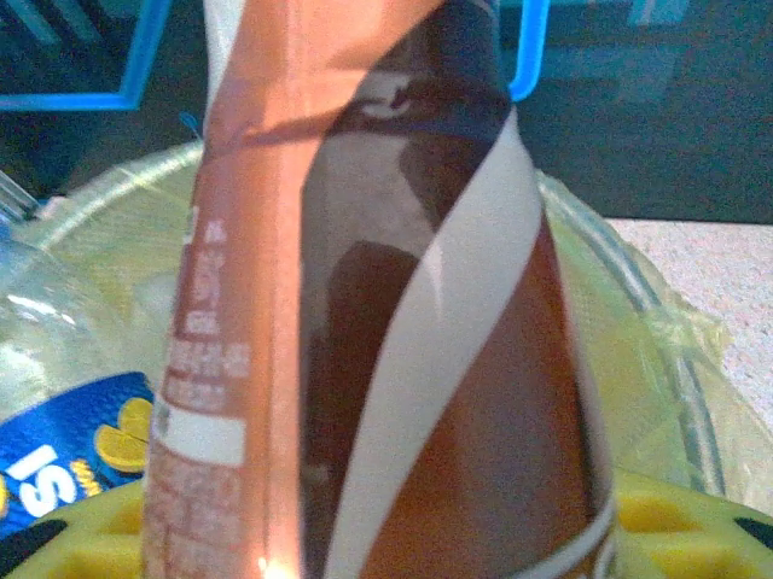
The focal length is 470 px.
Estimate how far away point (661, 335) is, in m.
0.14
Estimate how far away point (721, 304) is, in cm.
42.6
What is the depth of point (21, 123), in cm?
52.1
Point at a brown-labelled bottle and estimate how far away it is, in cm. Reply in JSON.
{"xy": [377, 409], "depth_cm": 5.1}
